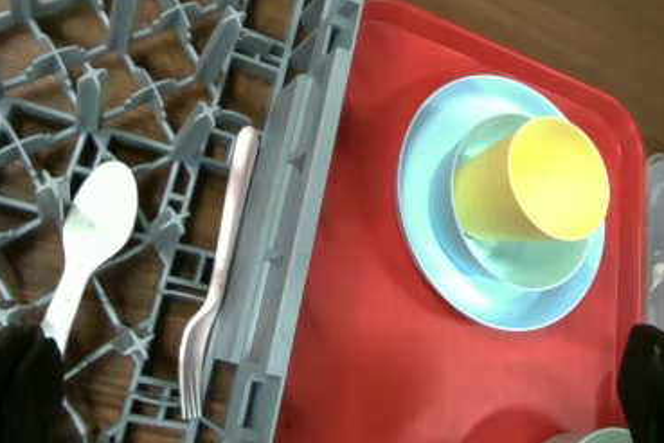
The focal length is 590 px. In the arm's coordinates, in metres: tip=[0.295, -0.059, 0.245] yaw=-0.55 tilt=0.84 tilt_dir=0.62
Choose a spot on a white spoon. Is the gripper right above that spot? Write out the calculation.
White spoon: at (101, 213)
Going straight down, the gripper lands at: (153, 336)
Error right in the picture ≈ -0.034 m
Error up in the picture ≈ 0.059 m
Picture right, in the arm's axes = (cos(yaw), sin(yaw)) = (cos(-0.55), sin(-0.55)) = (0.853, -0.523)
Picture up, in the arm's axes = (-sin(yaw), cos(yaw)) = (0.523, 0.853)
Move = error right * picture right + error up * picture up = -0.034 * (0.853, -0.523) + 0.059 * (0.523, 0.853) = (0.002, 0.068) m
Goal = tip + move = (0.295, -0.059) + (0.002, 0.068) = (0.297, 0.009) m
Distance to move = sqrt(0.002^2 + 0.068^2) = 0.068 m
Lined up (within 0.02 m)? 0.068 >= 0.02, so no
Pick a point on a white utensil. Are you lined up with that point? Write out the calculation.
White utensil: at (193, 343)
Going straight down, the gripper lands at: (153, 336)
Error right in the picture ≈ 0.021 m
Error up in the picture ≈ -0.004 m
Picture right, in the arm's axes = (cos(yaw), sin(yaw)) = (cos(-0.55), sin(-0.55)) = (0.853, -0.523)
Picture up, in the arm's axes = (-sin(yaw), cos(yaw)) = (0.523, 0.853)
Move = error right * picture right + error up * picture up = 0.021 * (0.853, -0.523) + (-0.004) * (0.523, 0.853) = (0.016, -0.014) m
Goal = tip + move = (0.295, -0.059) + (0.016, -0.014) = (0.311, -0.073) m
Distance to move = sqrt(0.016^2 + (-0.014)^2) = 0.021 m
Lined up (within 0.02 m)? 0.021 >= 0.02, so no
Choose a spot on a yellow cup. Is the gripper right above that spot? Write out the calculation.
Yellow cup: at (529, 186)
Going straight down, the gripper lands at: (153, 336)
Error right in the picture ≈ 0.192 m
Error up in the picture ≈ 0.085 m
Picture right, in the arm's axes = (cos(yaw), sin(yaw)) = (cos(-0.55), sin(-0.55)) = (0.853, -0.523)
Picture up, in the arm's axes = (-sin(yaw), cos(yaw)) = (0.523, 0.853)
Move = error right * picture right + error up * picture up = 0.192 * (0.853, -0.523) + 0.085 * (0.523, 0.853) = (0.208, -0.028) m
Goal = tip + move = (0.295, -0.059) + (0.208, -0.028) = (0.503, -0.087) m
Distance to move = sqrt(0.208^2 + (-0.028)^2) = 0.210 m
Lined up (within 0.02 m)? 0.210 >= 0.02, so no
